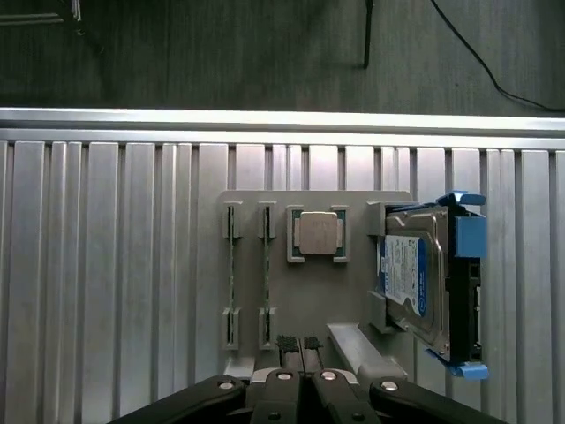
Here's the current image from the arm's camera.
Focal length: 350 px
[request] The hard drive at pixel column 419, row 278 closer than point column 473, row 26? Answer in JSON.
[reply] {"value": true}
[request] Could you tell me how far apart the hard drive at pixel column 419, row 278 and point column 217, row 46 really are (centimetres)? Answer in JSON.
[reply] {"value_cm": 121.3}
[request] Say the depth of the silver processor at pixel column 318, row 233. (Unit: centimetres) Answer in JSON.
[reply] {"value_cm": 35.5}
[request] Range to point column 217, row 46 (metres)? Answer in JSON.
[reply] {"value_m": 1.229}
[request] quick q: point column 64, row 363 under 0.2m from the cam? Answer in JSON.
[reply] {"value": false}
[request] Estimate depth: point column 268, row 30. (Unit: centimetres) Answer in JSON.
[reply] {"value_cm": 124.3}
